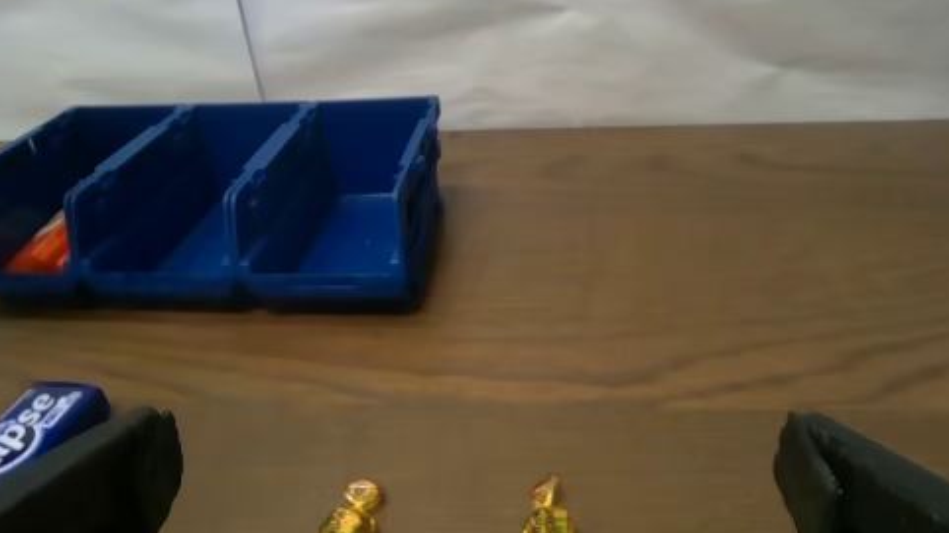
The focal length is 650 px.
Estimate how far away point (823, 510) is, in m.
0.087
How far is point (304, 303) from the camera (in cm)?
38.5
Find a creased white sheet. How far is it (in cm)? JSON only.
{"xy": [69, 10], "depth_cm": 59.0}
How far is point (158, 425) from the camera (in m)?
0.090
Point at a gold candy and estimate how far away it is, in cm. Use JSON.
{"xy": [351, 528], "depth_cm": 25.6}
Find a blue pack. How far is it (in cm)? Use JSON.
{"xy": [58, 410], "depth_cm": 30.0}
